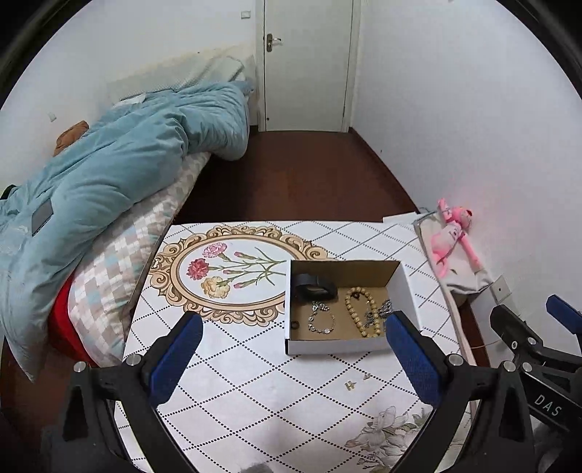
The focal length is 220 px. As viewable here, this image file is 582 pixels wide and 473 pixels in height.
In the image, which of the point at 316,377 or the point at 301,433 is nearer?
the point at 301,433

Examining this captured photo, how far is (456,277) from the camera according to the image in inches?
25.18

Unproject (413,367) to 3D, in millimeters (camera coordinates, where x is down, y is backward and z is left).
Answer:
(52, -76, -51)

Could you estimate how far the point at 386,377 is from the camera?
10.41 inches

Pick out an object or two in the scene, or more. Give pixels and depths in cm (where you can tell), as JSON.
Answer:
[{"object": "table", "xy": [255, 368], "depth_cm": 27.7}, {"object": "cardboard box", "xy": [342, 346], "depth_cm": 26.1}, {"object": "small dark ring", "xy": [294, 325]}, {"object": "silver bracelet", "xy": [322, 322]}]

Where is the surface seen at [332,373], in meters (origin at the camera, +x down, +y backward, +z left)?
(0.177, -0.274, -0.055)

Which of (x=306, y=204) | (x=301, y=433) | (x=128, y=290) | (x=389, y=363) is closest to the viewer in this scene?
(x=301, y=433)

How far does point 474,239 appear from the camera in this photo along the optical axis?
69.0cm

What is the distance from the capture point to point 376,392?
251 mm

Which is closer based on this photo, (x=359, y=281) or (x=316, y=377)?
(x=316, y=377)

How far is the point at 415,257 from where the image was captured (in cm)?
41.9

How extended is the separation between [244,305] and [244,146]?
3.724 feet

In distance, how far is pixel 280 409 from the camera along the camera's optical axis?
23.8 centimetres

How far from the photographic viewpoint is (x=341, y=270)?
334 millimetres

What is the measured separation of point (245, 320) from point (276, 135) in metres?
2.046

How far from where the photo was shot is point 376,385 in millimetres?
258

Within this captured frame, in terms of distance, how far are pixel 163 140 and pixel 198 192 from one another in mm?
891

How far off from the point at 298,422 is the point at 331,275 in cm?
22.4
